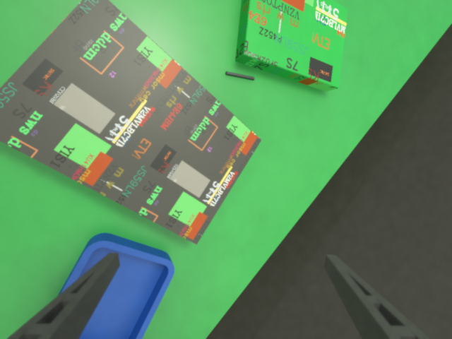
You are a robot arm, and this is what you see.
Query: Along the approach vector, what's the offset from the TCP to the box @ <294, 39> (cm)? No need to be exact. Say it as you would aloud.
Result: twenty centimetres
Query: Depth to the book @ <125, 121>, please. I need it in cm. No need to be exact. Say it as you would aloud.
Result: eighteen centimetres
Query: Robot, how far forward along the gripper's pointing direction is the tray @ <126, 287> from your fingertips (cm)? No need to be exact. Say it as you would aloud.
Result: eight centimetres
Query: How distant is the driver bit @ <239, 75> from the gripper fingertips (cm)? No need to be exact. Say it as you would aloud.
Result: twenty centimetres
